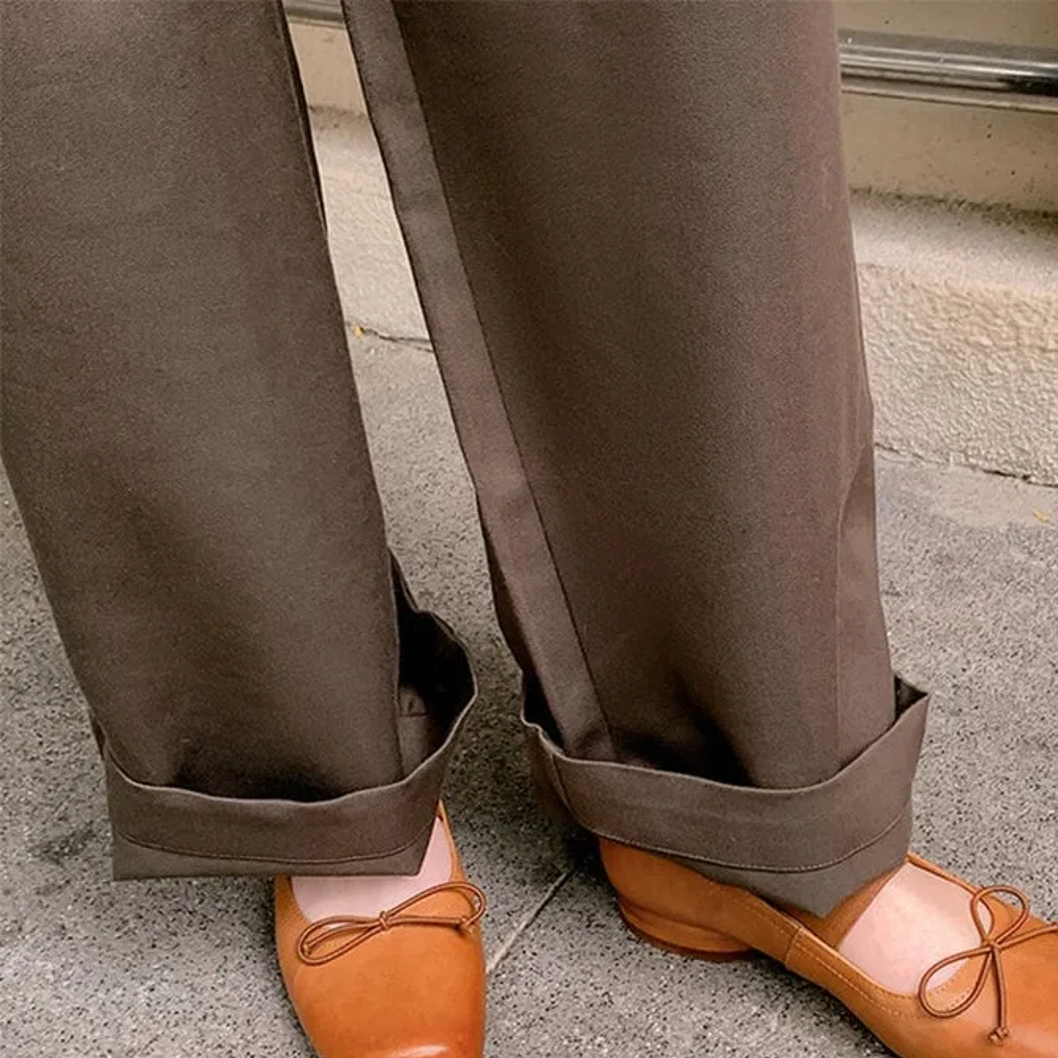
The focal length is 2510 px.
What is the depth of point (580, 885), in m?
1.08
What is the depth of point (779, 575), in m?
0.90
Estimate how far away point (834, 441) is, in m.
0.89
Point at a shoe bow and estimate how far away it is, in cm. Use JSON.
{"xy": [403, 913], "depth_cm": 101.9}
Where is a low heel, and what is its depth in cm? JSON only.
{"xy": [681, 935], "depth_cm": 103.0}
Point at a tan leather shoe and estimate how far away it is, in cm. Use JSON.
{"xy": [965, 1016], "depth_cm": 95.7}
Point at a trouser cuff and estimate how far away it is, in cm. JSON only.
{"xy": [754, 818], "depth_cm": 95.2}
